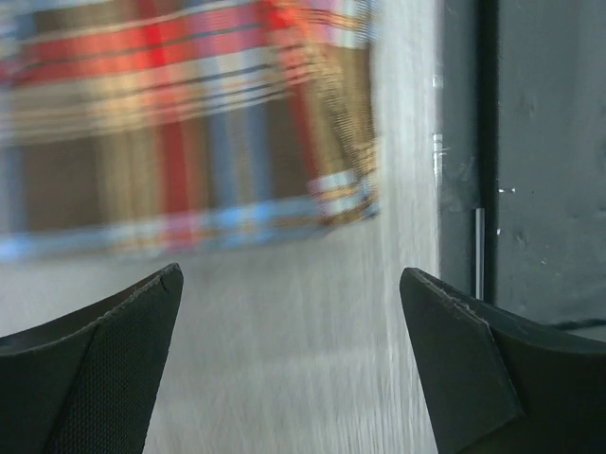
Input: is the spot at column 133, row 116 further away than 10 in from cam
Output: No.
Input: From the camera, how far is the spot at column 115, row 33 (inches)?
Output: 6
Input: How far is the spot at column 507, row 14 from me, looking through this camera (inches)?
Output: 7
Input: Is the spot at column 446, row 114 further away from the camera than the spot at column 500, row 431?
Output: Yes.
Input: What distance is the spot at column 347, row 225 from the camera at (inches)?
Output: 7
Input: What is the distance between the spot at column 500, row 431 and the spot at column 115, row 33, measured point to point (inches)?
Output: 8
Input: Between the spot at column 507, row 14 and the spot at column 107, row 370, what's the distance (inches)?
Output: 8
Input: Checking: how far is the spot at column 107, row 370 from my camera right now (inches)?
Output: 4
